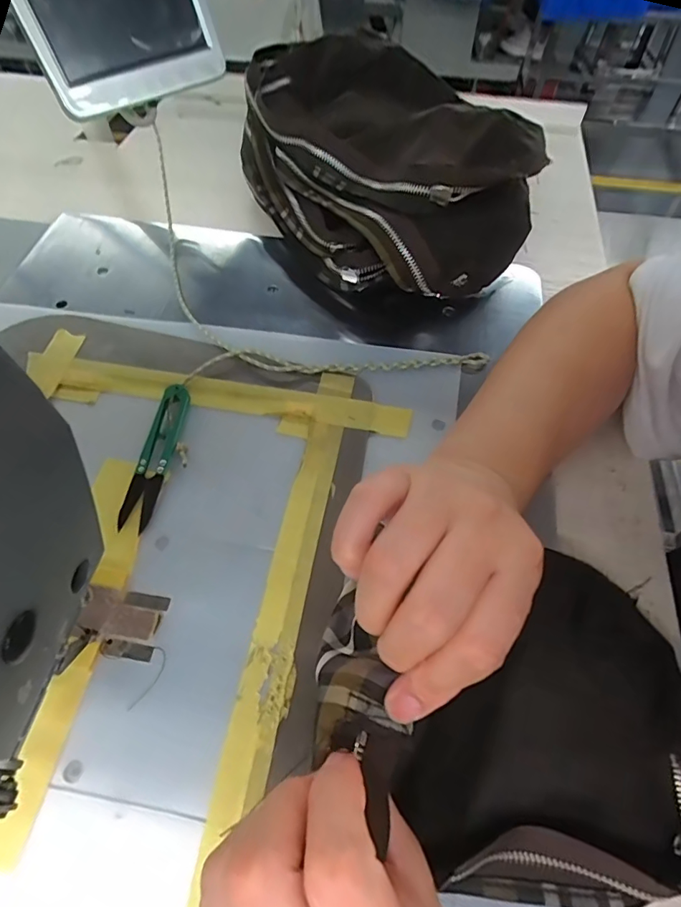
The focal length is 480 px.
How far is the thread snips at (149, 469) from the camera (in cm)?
31.4
